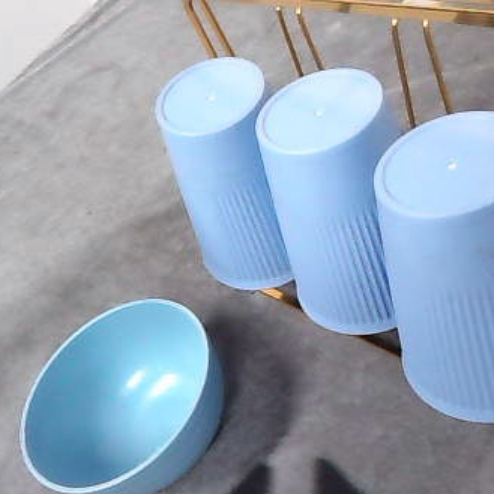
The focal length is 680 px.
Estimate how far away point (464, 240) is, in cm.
22.7
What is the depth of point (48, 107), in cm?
74.6
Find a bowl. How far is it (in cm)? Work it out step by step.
Pixel: (120, 400)
Opposite edges: (27, 398), (224, 398)
Size in the image = 224 - 27 = 197 px
True size ~ 11.7 cm
Depth = focal length * true size / size in the image = 680 * 11.7 / 197 = 40.4 cm
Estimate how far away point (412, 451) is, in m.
0.34
